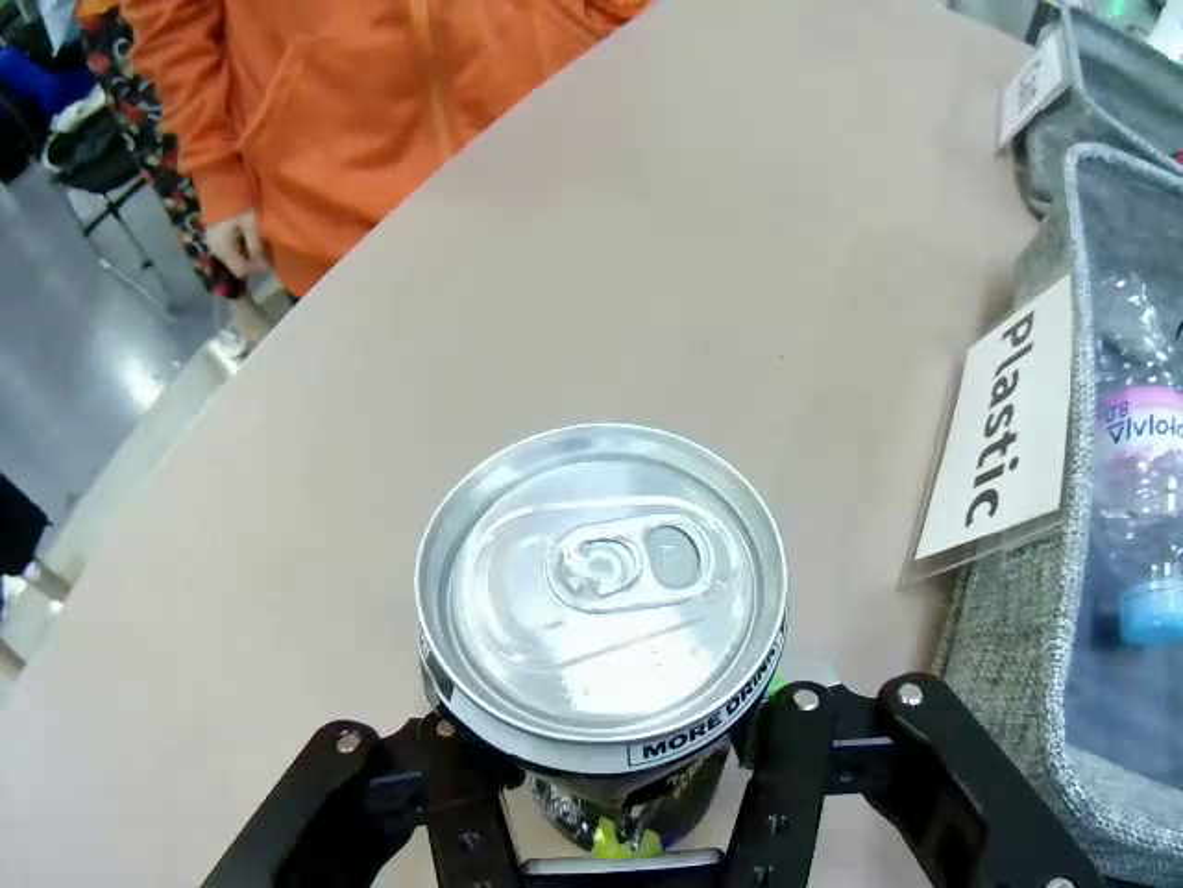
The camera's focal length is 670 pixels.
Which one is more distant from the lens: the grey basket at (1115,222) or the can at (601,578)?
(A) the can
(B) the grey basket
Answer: (B)
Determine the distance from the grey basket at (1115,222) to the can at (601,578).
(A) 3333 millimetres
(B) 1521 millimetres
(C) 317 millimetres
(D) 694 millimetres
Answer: (C)
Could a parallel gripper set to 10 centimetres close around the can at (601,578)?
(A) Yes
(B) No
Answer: (A)
